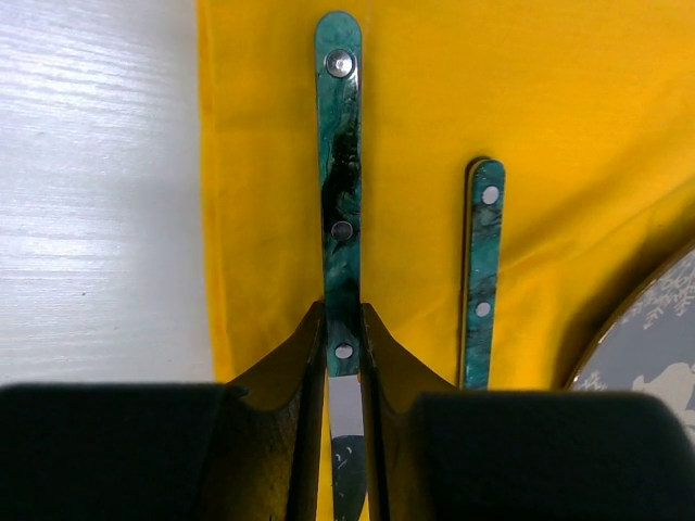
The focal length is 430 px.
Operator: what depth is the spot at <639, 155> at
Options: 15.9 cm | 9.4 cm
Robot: 15.9 cm
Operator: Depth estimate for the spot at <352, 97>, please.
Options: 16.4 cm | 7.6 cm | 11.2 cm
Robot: 11.2 cm
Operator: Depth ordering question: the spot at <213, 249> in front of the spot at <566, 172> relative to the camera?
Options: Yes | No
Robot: Yes
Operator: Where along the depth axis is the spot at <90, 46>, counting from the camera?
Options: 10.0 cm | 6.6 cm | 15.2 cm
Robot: 10.0 cm
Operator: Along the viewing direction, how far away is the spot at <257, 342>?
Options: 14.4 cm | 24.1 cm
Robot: 14.4 cm
